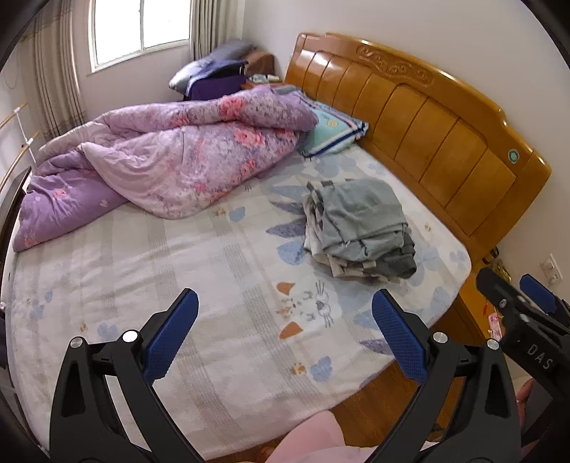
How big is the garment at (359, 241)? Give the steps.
Physical size ≈ 28.6 cm
Edges: (357, 180), (361, 276)
Size in pixels = sqrt((361 - 357)^2 + (276 - 180)^2) = 96 px
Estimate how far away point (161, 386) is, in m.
0.376
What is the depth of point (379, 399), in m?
0.794
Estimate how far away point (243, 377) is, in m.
0.442
